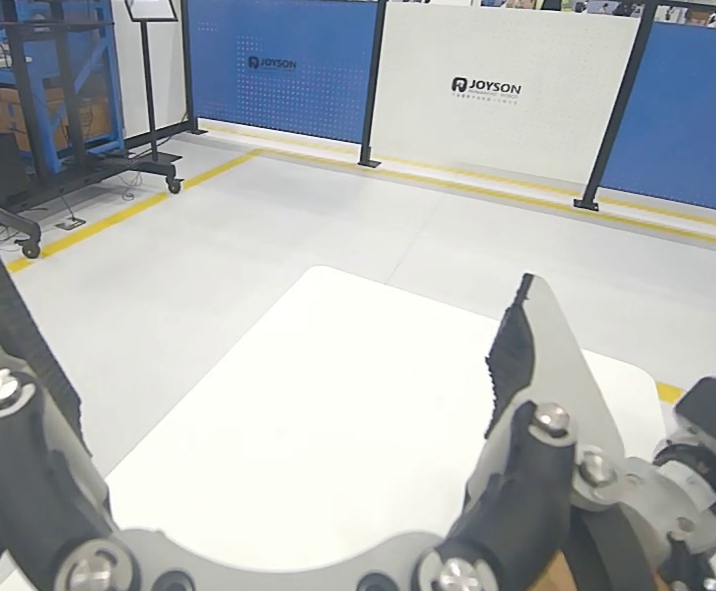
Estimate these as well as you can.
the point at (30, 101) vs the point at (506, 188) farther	point at (506, 188)
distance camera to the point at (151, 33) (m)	3.05
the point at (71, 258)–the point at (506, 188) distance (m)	2.63
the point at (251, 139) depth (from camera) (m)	3.72
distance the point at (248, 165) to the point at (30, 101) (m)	1.44
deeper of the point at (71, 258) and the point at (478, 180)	point at (478, 180)
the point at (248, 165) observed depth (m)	3.21
